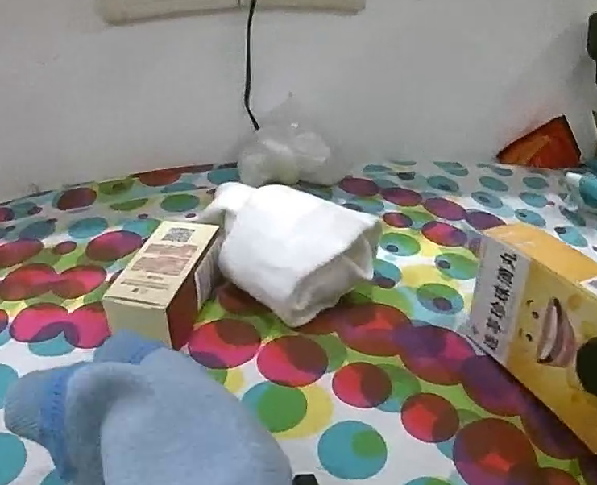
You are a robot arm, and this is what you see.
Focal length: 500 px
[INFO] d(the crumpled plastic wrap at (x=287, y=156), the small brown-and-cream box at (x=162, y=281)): 153 mm.
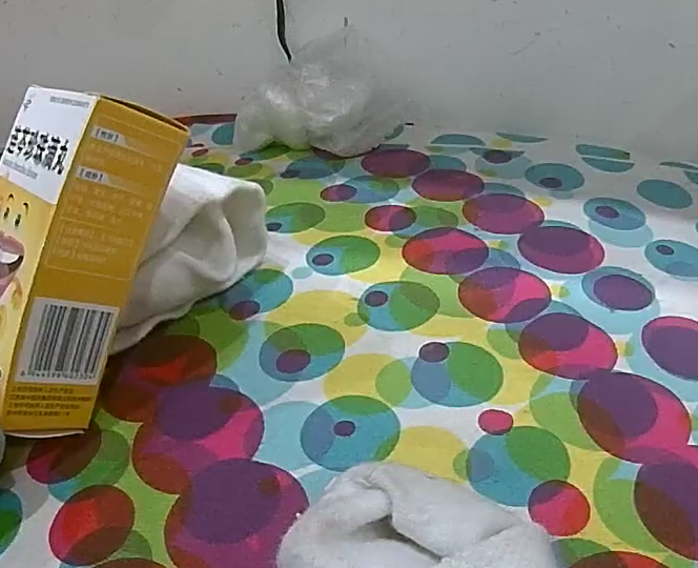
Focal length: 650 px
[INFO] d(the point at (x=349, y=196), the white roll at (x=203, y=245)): 80 mm.
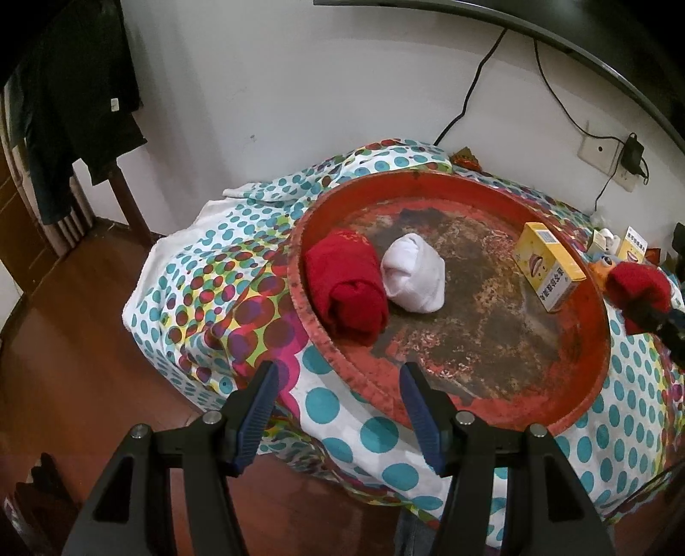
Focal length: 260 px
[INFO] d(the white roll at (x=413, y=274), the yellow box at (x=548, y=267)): 154 mm.
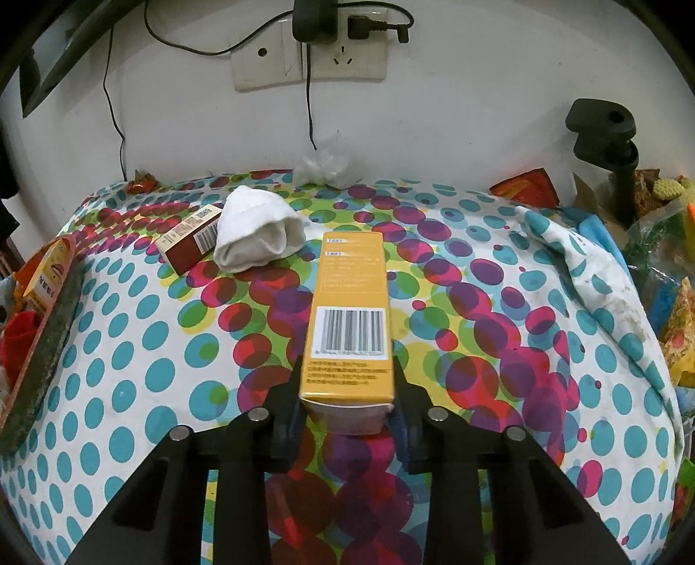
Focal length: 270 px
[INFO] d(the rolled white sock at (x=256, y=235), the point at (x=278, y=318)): 57 mm.
